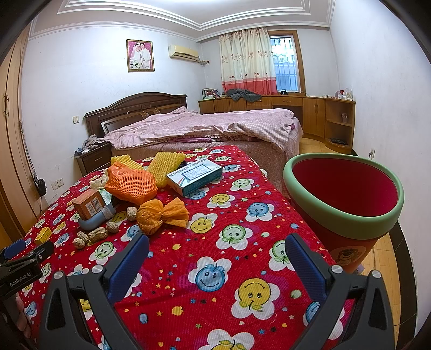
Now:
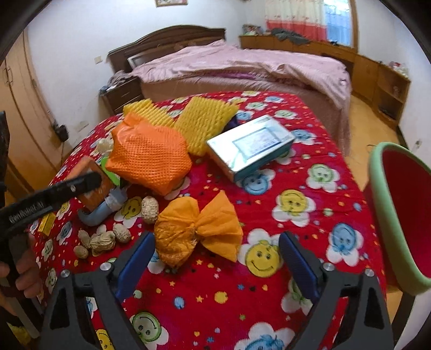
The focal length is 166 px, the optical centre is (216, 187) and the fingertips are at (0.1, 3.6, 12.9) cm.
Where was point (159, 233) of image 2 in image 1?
[141, 213]
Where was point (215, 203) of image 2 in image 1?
[173, 201]
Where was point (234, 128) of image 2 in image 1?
[183, 167]
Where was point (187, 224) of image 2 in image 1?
[157, 211]
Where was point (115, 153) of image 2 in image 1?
[110, 180]
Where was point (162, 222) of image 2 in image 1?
[142, 209]
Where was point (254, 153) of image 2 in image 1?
[194, 177]
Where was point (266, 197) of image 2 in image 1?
[203, 199]
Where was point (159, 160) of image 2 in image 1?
[138, 185]
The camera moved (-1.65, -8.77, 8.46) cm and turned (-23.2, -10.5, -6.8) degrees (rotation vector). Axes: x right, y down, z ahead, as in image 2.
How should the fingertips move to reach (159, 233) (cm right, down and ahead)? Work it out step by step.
Same point in image 1: (141, 213)
Lens distortion: small
Without the rotation = (141, 213) rotated by (23.2, 10.5, 6.8) degrees = (175, 138)
Disparity in y = 138 - 233 = -95 px
Pixels from centre = 138 - 187 = -49 px
Depth = (focal length · move down - pixels from centre · move ahead) / disparity = (166 · (-8.77) - (-49) · 8.46) / (-95) = (-1455.82 - (-414.54)) / (-95) = -1041.28 / (-95) = 11.0 cm
Right of the camera ≈ -4.0 cm
Down from the camera ≈ 3.3 cm
From the fingertips = (right, down, depth) - fingertips = (-4.0, 3.3, 11.0) - (0.1, 3.6, 12.9) = (-4.1, -0.3, -1.9) cm
Between the fingers? maybe
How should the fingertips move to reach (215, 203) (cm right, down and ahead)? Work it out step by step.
Same point in image 1: (173, 201)
Lens distortion: small
Without the rotation = (173, 201) rotated by (23.2, 10.5, 6.8) degrees = (206, 129)
Disparity in y = 129 - 203 = -74 px
Pixels from centre = 129 - 187 = -58 px
Depth = (focal length · move down - pixels from centre · move ahead) / disparity = (166 · (-8.77) - (-58) · 8.46) / (-74) = (-1455.82 - (-490.68)) / (-74) = -965.14 / (-74) = 13.0 cm
Right of the camera = (x - centre x) · depth / focal length = (215 - 216) · 13.0 / 166 = -0.1 cm
Down from the camera = (y - centre y) · depth / focal length = (203 - 187) · 13.0 / 166 = 1.3 cm
From the fingertips = (right, down, depth) - fingertips = (-0.1, 1.3, 13.0) - (0.1, 3.6, 12.9) = (-0.2, -2.3, 0.1) cm
Between the fingers? no
